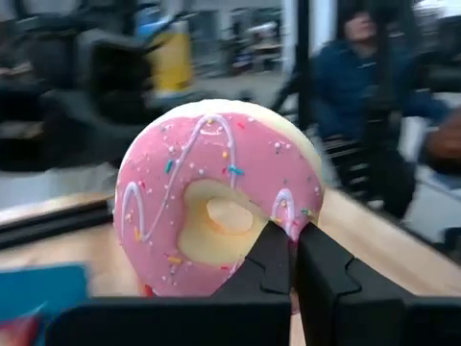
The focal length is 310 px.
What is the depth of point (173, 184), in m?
0.10
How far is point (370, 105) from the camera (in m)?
0.84
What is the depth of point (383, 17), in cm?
72.4
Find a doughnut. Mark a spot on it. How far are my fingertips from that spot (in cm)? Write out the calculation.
Where the fingertips would meet: at (291, 230), depth ~ 11.0 cm
Doughnut: at (220, 149), depth ~ 9.8 cm
Forward = object depth - fingertip depth = 9.8 - 11.0 = -1.2 cm
Right of the fingertips ~ -2.4 cm
Down from the fingertips ~ -2.7 cm
Straight-line distance = sqrt(forward**2 + right**2 + down**2) = sqrt((-1.2)**2 + (-2.4)**2 + (-2.7)**2) = 3.8 cm
